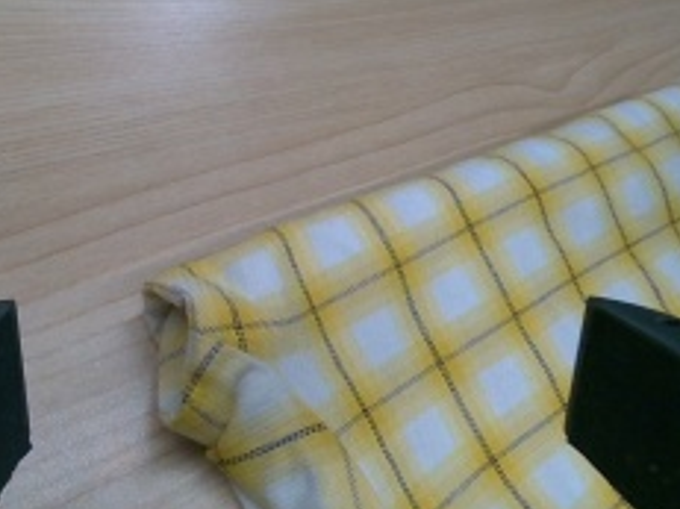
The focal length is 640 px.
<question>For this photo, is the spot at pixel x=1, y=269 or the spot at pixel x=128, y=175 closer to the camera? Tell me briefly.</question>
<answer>I'd say the spot at pixel x=1, y=269.</answer>
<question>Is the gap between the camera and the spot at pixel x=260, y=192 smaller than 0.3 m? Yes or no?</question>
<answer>yes</answer>
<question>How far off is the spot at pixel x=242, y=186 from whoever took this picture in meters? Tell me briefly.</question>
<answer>Depth: 0.206 m.</answer>
